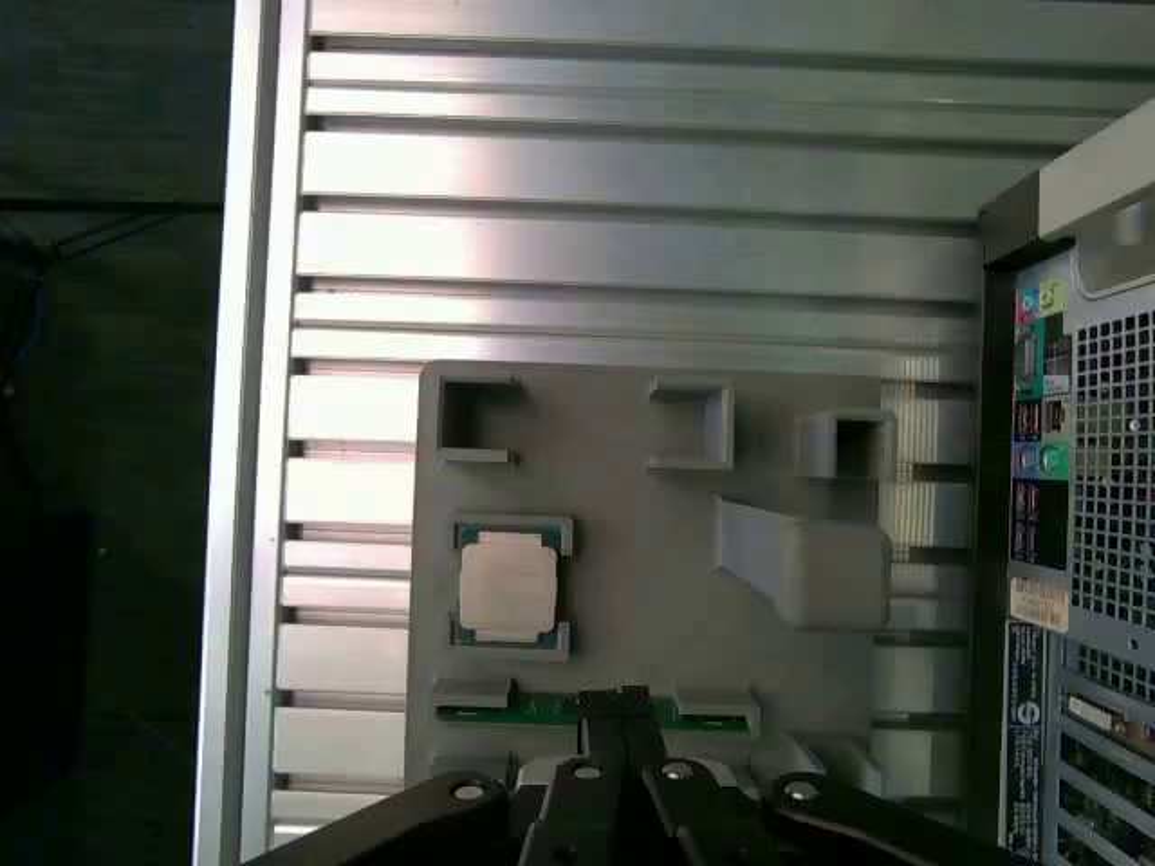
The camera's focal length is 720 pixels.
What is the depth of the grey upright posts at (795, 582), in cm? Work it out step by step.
Physical span: about 2.9 cm
Endpoints: (789, 622), (806, 518)
Apparent span = sqrt((806 - 789)^2 + (622 - 518)^2) = 105 px
Distance = focal length * physical span / apparent span = 720 * 2.9 / 105 = 19.9 cm
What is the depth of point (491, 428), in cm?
33.7
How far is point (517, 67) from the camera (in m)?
0.349
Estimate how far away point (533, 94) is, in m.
0.349
